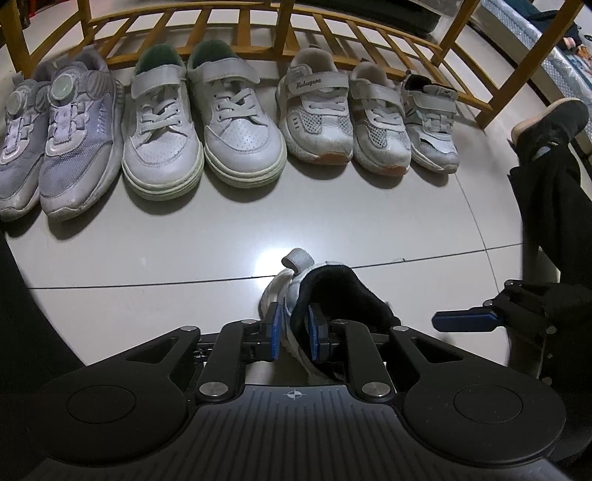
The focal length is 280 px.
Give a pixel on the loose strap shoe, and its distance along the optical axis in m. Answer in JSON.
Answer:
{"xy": [326, 295], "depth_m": 0.160}

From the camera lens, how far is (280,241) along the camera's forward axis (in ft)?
0.795

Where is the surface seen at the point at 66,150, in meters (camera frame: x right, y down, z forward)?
(-0.202, -0.083, 0.175)

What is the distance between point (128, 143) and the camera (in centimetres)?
21.7

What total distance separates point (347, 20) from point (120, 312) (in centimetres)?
58.7

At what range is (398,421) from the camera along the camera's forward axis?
4.8 cm

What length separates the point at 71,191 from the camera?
17.9 cm

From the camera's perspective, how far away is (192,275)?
215 mm

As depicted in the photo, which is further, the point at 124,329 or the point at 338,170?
the point at 338,170

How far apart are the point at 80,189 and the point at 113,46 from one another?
0.271 m

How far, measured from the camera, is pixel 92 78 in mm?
179

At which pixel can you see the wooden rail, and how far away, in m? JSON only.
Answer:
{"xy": [369, 33], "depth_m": 0.496}

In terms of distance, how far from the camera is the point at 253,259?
0.231 m

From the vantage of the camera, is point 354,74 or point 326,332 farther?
point 354,74

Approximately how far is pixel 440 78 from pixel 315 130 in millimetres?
326

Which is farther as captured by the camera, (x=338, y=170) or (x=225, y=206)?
(x=338, y=170)

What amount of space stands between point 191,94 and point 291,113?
10.9 centimetres

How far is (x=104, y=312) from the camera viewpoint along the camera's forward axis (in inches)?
7.29

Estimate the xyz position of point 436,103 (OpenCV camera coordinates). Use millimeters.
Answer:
(180, -176, 278)
